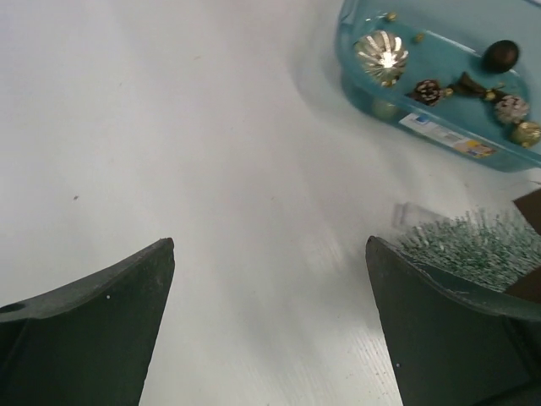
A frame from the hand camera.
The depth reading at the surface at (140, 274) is 111 mm.
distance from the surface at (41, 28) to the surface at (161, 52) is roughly 151 mm
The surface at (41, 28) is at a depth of 421 mm.
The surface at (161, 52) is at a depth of 441 mm.
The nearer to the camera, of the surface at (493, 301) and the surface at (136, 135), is the surface at (493, 301).
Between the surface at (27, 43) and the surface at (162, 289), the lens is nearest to the surface at (162, 289).
